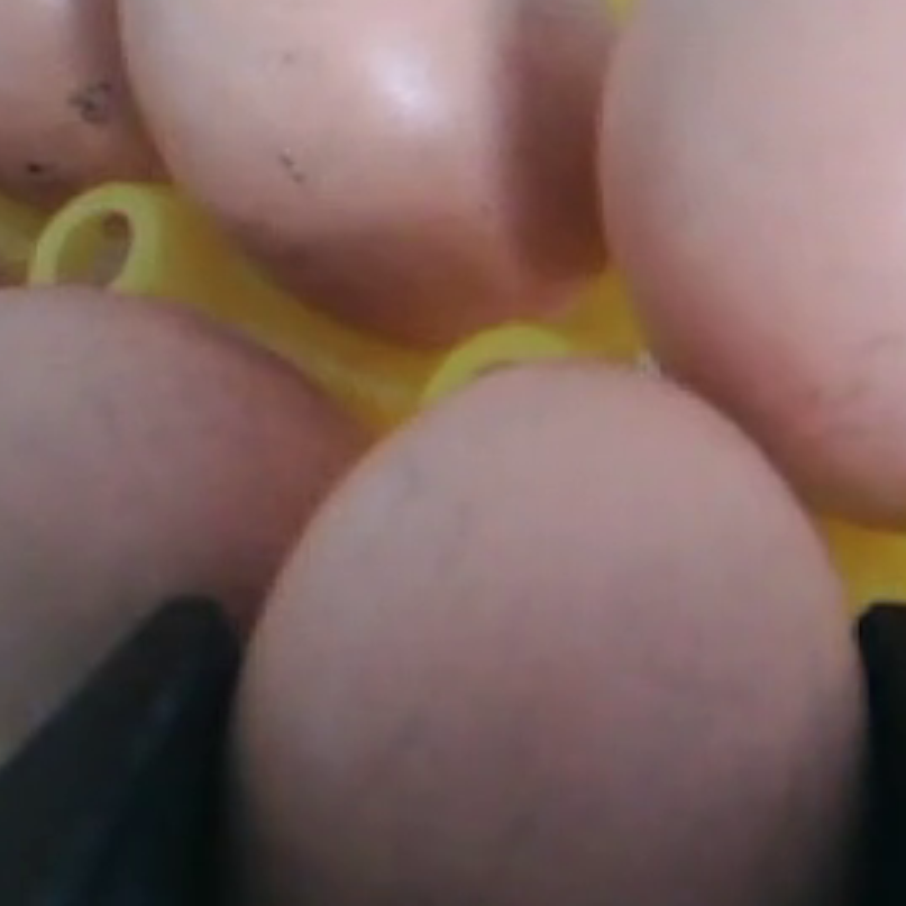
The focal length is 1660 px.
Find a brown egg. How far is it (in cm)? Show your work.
Pixel: (547, 739)
Opposite edges: (234, 761), (860, 761)
Size in pixels = 860 - 234 = 626 px
Physical size ≈ 3.6 cm
Distance from the camera = focal length × physical size / size in pixels = 1660 × 3.6 / 626 = 9.5 cm
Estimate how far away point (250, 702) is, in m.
0.098
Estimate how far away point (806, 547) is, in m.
0.102
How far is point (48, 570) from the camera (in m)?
0.113
